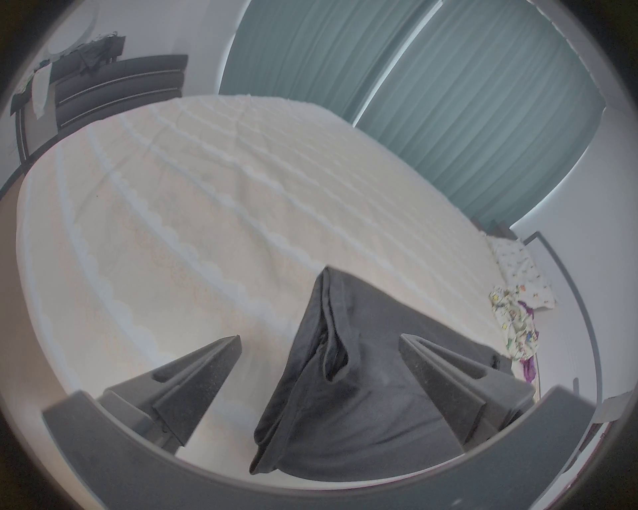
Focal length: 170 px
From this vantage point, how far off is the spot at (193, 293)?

Approximately 0.118 m.

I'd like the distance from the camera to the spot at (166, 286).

Approximately 0.110 m.

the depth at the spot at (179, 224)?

Approximately 0.142 m.

